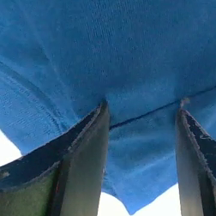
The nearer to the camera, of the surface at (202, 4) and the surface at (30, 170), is the surface at (30, 170).
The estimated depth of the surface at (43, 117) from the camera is 0.159 meters.
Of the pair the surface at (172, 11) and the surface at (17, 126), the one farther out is the surface at (17, 126).
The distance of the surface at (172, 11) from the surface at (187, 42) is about 0.016 meters.
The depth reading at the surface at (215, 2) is 0.118 meters.
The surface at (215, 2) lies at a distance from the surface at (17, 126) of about 0.105 meters.
